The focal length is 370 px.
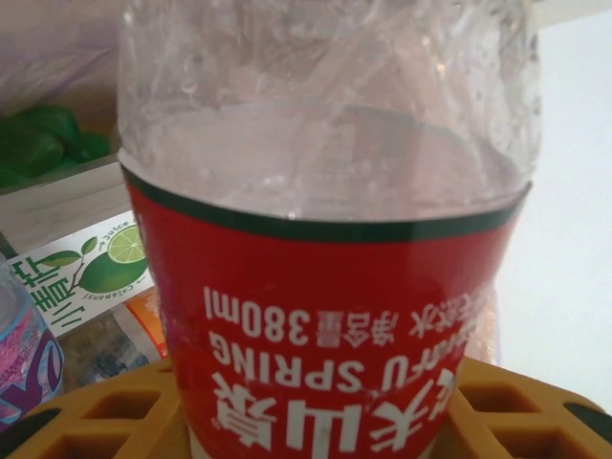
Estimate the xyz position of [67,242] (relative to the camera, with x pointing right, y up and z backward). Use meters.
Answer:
(-0.094, -0.006, -0.148)

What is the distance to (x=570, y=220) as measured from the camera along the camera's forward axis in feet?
1.451

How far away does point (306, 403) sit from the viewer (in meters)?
0.051

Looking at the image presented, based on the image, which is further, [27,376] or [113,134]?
[113,134]

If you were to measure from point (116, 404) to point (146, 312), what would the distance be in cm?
13.6

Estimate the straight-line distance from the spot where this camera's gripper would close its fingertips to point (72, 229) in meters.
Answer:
0.113

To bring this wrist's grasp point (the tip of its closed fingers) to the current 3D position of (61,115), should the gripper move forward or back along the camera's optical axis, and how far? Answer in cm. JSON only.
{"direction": "forward", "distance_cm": 9.7}

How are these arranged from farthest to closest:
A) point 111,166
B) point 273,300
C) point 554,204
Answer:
point 554,204 > point 111,166 > point 273,300

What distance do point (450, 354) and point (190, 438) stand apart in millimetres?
47

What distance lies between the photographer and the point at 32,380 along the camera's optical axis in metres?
0.113

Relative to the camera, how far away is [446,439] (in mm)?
63

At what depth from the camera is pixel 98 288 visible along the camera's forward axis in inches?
6.68

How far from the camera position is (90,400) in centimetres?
6.7

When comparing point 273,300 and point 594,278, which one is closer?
point 273,300

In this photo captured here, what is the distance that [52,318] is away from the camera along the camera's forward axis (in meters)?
0.160

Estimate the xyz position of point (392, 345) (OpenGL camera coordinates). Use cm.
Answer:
(1.2, -1.6, -5.0)

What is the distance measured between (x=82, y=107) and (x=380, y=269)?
0.214 meters

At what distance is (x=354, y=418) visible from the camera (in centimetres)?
5.2

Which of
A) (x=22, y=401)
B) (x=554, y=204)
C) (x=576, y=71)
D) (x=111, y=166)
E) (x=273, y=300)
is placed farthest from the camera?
(x=554, y=204)

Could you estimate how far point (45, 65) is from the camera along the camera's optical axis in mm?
167

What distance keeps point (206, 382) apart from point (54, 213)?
5.21 inches

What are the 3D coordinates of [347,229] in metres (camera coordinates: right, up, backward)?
(0.006, 0.000, -0.046)

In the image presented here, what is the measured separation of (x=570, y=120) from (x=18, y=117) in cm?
46.4

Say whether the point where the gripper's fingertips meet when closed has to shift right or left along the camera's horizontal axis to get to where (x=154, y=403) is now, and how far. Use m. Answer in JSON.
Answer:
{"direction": "left", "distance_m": 0.029}

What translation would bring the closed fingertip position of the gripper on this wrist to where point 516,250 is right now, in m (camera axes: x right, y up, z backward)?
(0.296, 0.003, -0.417)

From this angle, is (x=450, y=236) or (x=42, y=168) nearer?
(x=450, y=236)

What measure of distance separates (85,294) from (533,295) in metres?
0.581
